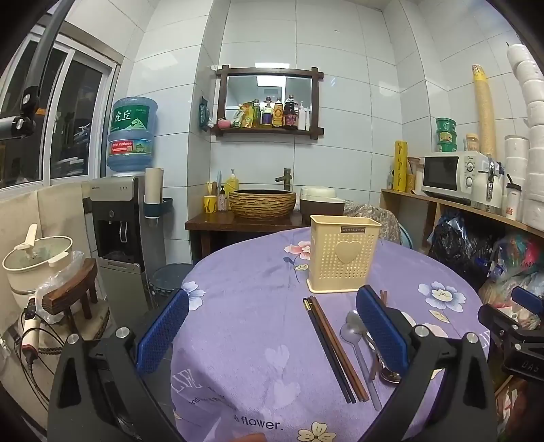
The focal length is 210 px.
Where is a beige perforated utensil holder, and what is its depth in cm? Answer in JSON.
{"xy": [342, 241], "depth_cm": 39.3}
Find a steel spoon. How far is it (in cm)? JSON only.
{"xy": [348, 333], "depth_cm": 28.6}
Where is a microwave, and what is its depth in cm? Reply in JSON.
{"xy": [448, 172], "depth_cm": 80.2}
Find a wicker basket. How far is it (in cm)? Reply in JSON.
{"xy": [255, 203], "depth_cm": 103.7}
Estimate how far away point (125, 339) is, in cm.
5.7
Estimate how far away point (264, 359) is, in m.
0.249
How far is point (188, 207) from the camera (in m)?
1.079
